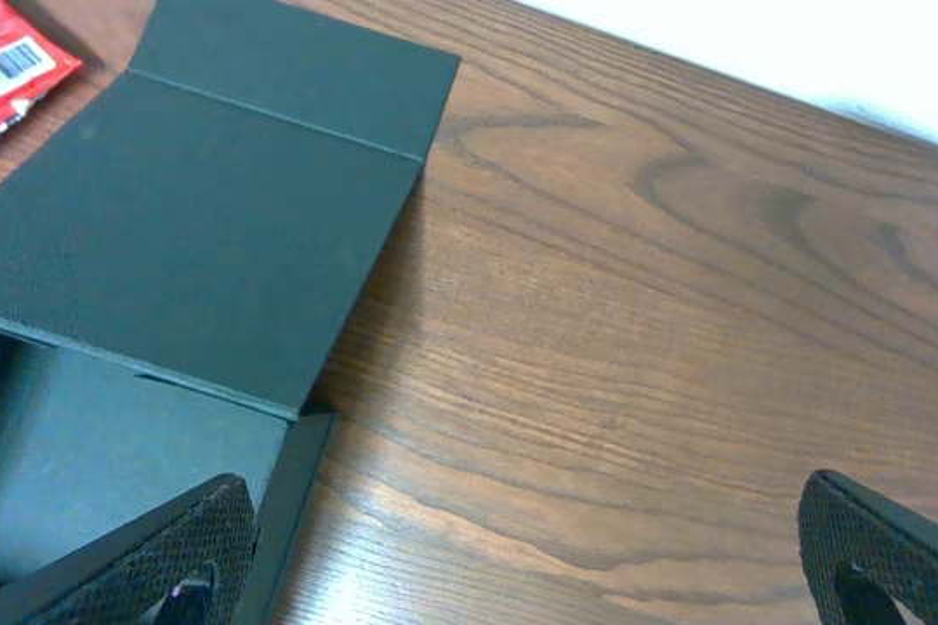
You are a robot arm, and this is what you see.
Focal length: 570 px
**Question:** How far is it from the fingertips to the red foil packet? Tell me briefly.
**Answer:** Around 16.8 inches to the red foil packet.

